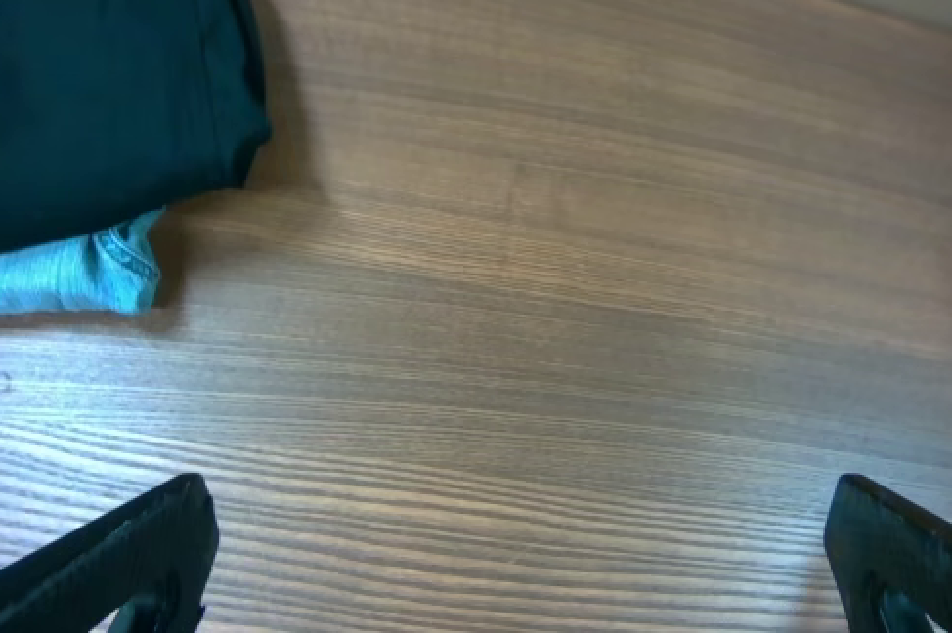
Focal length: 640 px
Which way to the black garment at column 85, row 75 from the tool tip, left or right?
left

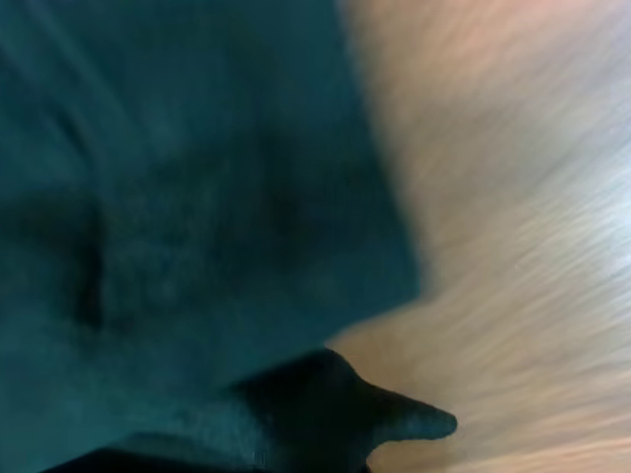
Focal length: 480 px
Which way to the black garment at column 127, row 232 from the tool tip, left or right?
left

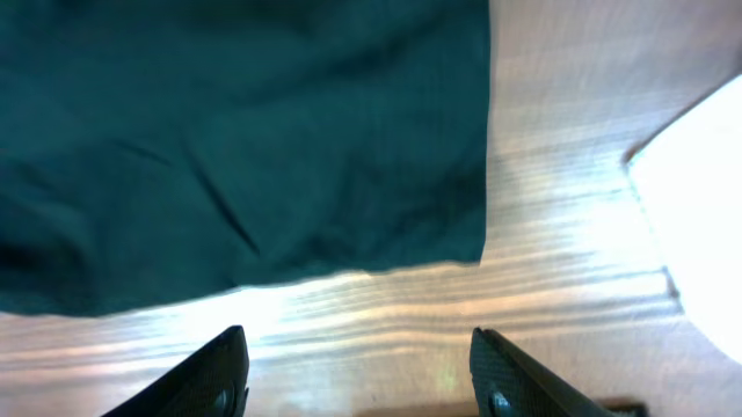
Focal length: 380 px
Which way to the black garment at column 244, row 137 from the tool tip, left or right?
left

